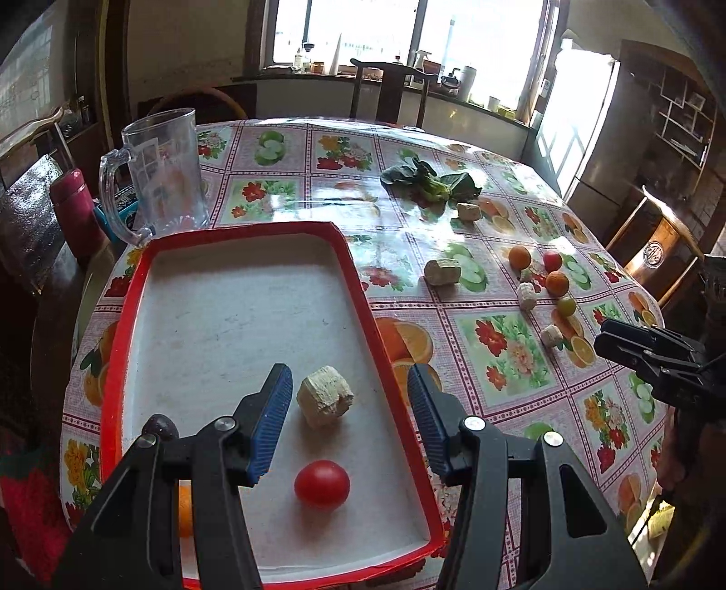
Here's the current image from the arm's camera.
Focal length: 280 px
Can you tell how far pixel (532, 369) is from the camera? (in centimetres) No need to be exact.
Estimated at 23 centimetres.
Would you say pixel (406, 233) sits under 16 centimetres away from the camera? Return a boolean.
false
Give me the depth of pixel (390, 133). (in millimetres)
Close to 480 millimetres.
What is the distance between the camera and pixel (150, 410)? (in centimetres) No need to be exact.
Somewhere near 16 centimetres.
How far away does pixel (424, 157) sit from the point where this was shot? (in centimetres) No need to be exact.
Close to 48 centimetres.
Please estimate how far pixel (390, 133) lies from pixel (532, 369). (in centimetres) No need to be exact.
Looks like 48 centimetres.
